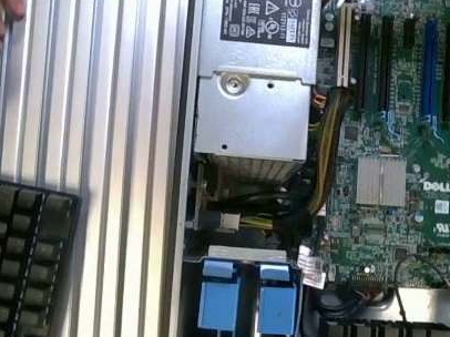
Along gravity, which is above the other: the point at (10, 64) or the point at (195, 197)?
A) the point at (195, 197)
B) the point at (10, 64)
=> A
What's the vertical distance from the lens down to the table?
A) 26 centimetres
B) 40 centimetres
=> B
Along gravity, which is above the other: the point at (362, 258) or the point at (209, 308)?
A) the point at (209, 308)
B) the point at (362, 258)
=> A
